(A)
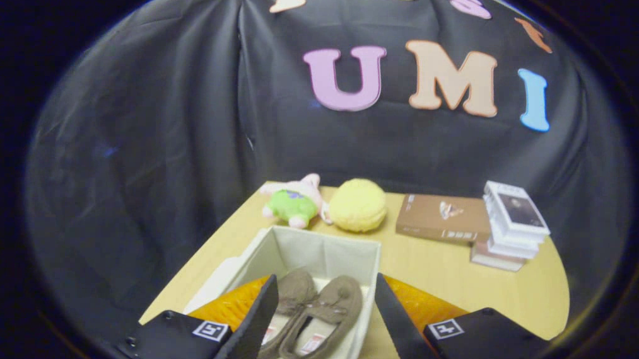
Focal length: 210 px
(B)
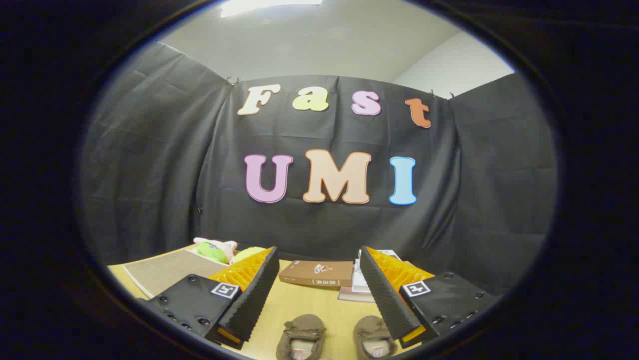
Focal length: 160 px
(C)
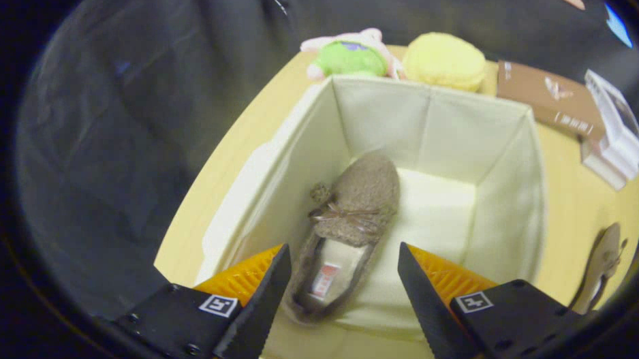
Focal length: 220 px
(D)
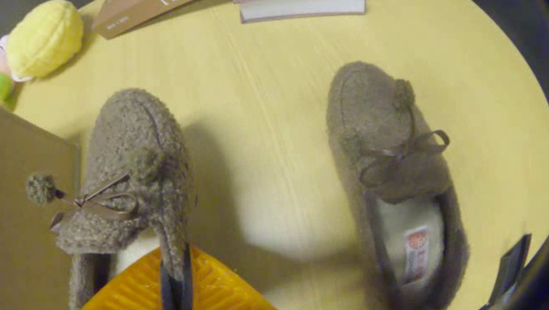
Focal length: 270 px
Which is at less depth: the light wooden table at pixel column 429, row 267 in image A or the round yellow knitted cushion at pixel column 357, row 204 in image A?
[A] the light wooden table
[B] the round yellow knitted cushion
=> A
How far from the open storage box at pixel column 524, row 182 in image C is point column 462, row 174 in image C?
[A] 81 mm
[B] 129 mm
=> B
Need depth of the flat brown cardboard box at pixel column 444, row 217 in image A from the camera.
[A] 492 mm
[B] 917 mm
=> A
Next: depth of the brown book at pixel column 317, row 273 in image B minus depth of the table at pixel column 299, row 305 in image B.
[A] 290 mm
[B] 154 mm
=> B
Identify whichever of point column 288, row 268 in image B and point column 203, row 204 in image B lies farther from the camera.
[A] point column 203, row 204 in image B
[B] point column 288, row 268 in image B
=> A
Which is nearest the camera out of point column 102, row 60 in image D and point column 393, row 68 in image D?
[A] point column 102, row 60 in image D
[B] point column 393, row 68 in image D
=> B
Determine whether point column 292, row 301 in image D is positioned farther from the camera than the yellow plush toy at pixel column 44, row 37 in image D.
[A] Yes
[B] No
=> B
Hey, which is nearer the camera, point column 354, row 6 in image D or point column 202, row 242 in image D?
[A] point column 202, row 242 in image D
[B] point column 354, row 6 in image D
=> A
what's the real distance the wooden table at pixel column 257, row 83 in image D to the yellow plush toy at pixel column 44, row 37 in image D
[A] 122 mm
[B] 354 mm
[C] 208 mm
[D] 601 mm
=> B
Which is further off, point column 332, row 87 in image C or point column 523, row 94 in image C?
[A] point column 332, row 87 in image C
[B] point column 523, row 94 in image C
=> B
